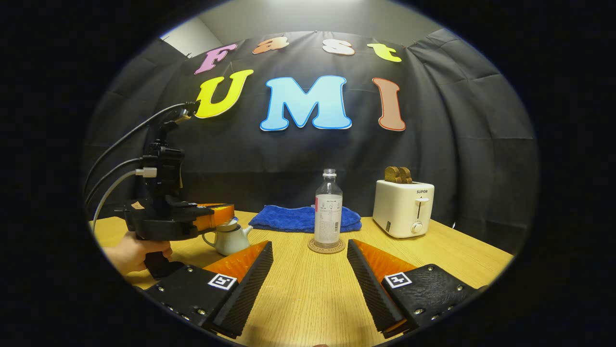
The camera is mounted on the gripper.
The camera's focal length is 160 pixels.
- Could you estimate how far the coaster at (327, 246) is from the camera?
- The depth is 30.0 centimeters.
- Could you estimate how far the bottle at (328, 208) is from the camera?
- The depth is 29.0 centimeters.
- Could you estimate how far the small lid at (226, 223) is from the camera?
- The depth is 23.0 centimeters.
- Could you estimate how far the surface at (193, 145) is from the camera?
- The depth is 54.2 centimeters.
- Could you estimate how far the surface at (351, 277) is from the camera?
- The depth is 19.6 centimeters.
- Could you estimate how far the surface at (390, 77) is from the camera?
- The depth is 51.2 centimeters.
- I want to know how far the surface at (279, 128) is from the camera.
- Looks like 53.1 centimeters.
